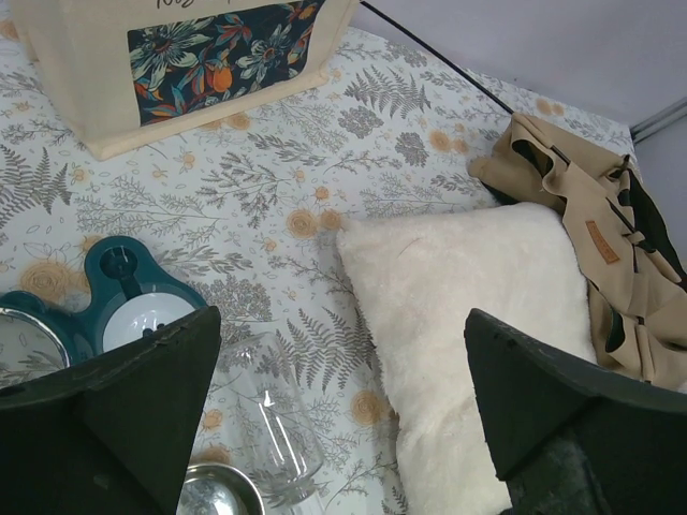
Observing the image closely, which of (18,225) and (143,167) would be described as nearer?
(18,225)

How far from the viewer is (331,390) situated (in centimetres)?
48.2

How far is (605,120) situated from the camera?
88.3cm

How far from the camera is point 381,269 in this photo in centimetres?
45.3

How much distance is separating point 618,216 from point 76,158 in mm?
710

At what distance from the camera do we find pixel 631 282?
1.837 feet

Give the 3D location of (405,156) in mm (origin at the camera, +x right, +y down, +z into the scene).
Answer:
(91, -160, 635)

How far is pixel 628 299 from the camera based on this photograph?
546 mm

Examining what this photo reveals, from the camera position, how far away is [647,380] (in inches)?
19.08

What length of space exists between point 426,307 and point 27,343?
38.7 cm

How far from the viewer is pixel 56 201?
435mm

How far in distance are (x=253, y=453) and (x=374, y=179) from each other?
1.255 feet

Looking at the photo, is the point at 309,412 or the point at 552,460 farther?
the point at 309,412

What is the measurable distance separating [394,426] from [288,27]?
1.581 feet

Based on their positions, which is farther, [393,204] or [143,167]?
[393,204]

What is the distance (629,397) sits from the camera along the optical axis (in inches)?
2.79

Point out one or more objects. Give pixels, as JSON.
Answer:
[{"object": "clear glass", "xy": [263, 430]}]

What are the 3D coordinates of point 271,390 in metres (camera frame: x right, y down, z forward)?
(-0.081, 0.141, 0.458)
